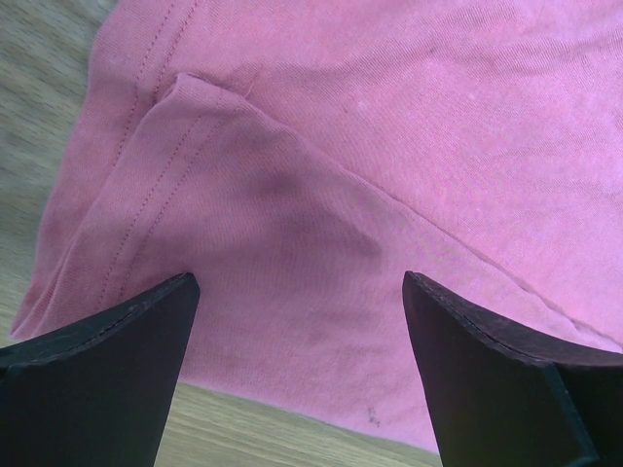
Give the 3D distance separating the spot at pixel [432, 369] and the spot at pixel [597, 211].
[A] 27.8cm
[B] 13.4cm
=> [B]
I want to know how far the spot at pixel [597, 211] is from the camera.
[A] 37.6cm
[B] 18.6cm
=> [B]
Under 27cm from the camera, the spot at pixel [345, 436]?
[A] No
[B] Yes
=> [B]
